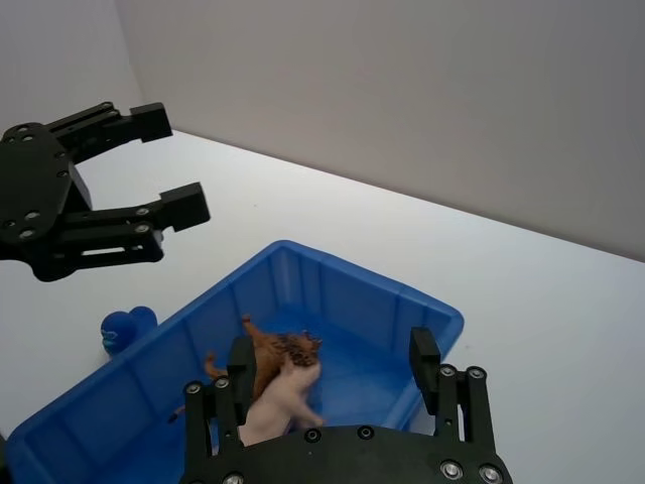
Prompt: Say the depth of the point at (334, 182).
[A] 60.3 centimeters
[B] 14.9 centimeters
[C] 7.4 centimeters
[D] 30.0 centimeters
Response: A

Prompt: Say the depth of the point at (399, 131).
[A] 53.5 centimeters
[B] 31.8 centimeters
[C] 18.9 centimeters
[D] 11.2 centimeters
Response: A

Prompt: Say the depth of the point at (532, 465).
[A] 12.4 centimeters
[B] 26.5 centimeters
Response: B

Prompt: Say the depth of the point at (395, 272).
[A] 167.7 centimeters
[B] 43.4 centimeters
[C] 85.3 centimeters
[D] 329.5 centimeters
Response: B

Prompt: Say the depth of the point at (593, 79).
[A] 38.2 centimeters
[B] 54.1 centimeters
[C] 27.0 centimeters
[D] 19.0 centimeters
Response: A

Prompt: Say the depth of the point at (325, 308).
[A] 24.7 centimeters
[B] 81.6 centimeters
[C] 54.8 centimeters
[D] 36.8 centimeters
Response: D

